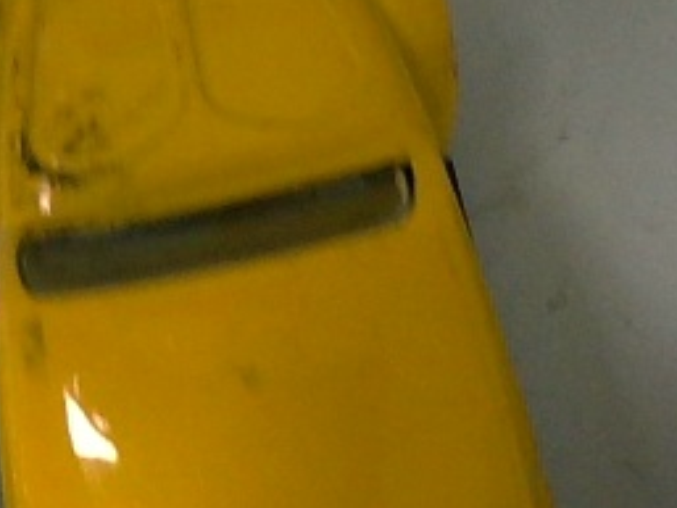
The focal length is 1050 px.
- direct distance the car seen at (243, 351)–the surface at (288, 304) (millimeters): 5
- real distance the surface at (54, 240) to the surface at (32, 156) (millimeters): 7
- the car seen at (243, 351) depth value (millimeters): 80
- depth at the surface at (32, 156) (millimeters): 81
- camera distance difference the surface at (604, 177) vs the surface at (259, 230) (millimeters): 33
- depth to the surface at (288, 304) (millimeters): 80
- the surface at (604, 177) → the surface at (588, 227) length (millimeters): 6
